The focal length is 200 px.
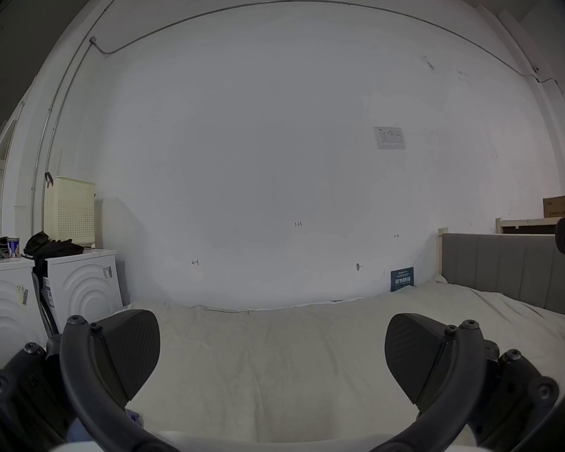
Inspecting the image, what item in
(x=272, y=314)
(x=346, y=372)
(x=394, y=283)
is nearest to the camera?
(x=346, y=372)

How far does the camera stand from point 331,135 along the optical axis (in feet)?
3.79

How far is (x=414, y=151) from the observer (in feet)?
3.75

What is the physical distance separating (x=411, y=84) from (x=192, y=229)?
1978mm

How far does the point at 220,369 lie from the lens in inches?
20.56

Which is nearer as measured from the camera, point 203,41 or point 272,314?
point 272,314

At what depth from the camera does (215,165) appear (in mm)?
1174

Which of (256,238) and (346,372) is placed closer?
(346,372)

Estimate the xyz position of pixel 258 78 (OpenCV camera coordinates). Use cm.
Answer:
(-16.2, -102.8, 116.0)

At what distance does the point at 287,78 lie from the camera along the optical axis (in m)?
1.16

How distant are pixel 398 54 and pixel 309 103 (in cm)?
108.0

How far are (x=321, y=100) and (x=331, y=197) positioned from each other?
663 millimetres

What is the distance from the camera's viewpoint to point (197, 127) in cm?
117.4

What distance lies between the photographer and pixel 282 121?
3.811 ft

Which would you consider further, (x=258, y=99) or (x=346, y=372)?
(x=258, y=99)

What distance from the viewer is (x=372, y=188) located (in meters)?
1.15

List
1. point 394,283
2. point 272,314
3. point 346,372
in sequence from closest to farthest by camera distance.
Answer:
point 346,372, point 272,314, point 394,283

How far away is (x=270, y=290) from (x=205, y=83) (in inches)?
59.38

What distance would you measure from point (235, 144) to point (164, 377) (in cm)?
122.7

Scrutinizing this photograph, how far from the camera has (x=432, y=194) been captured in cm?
113.9

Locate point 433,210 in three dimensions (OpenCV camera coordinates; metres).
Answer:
(1.041, -0.093, 1.139)

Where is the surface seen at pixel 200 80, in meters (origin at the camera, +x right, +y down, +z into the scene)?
(-0.611, -1.090, 1.170)

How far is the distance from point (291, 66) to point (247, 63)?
33.2cm
